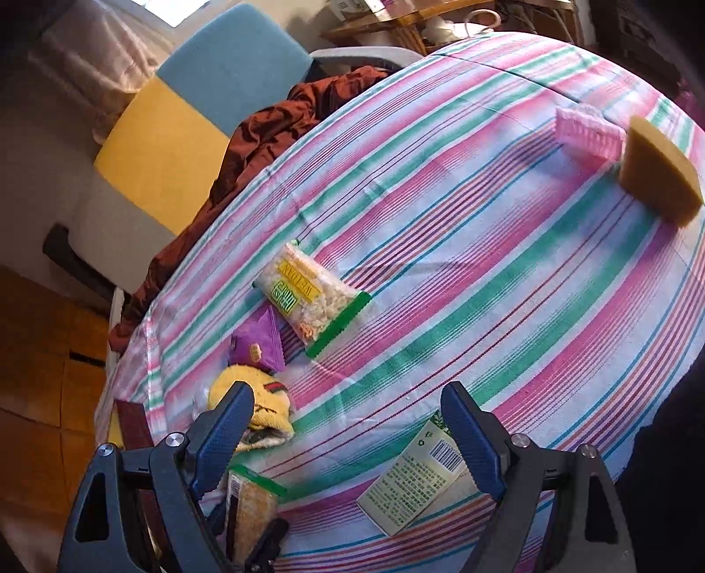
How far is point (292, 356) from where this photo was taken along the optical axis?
0.21m

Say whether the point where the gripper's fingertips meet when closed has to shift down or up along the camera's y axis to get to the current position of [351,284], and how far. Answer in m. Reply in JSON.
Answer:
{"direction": "up", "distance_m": 0.055}

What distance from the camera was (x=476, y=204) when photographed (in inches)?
6.81

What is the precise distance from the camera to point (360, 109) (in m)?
0.29

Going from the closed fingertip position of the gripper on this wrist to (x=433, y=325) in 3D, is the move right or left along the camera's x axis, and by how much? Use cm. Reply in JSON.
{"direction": "right", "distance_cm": 5.3}

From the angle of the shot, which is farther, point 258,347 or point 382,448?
point 258,347

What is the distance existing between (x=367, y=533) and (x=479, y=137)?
0.33 metres

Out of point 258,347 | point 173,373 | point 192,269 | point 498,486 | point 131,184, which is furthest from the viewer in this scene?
point 131,184

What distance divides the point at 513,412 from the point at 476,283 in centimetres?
8.2

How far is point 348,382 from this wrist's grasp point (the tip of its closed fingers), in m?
0.05

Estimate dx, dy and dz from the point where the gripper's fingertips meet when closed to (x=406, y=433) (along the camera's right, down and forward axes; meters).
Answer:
(0.035, 0.038, 0.018)

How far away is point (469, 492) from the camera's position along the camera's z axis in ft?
0.37

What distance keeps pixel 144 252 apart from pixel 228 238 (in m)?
0.78

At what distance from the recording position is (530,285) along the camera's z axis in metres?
0.14

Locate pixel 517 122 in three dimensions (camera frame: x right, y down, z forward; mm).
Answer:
(161, -174, 171)

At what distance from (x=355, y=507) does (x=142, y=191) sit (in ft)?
3.30

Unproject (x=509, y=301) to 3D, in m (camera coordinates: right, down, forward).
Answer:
(0.097, -0.004, 0.141)

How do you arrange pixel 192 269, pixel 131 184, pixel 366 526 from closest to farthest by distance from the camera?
1. pixel 366 526
2. pixel 192 269
3. pixel 131 184

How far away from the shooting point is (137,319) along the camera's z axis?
0.53 metres

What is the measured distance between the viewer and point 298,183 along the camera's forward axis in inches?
11.49

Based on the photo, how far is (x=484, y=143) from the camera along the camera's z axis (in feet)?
0.60

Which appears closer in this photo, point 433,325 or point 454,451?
point 454,451

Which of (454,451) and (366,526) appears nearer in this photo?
(454,451)

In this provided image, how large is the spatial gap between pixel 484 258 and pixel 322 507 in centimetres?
20.3

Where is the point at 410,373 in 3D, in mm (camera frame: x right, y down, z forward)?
(39, 40, 160)

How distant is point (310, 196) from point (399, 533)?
306 mm

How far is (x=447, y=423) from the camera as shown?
0.334 ft
